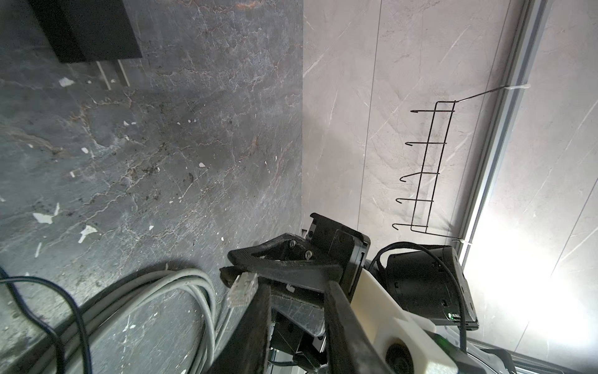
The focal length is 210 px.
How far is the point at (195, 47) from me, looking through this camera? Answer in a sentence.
The depth is 21.2 centimetres.

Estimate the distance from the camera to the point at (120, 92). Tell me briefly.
Somewhere near 15.3 centimetres.

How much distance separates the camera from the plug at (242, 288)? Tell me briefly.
Looks like 11.1 centimetres.

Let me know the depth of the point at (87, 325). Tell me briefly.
14.8 centimetres.

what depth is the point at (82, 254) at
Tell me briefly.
Maybe 14.1 centimetres.

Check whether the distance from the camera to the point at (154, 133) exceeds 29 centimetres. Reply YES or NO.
NO

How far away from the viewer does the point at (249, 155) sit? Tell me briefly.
Looks like 33.4 centimetres.

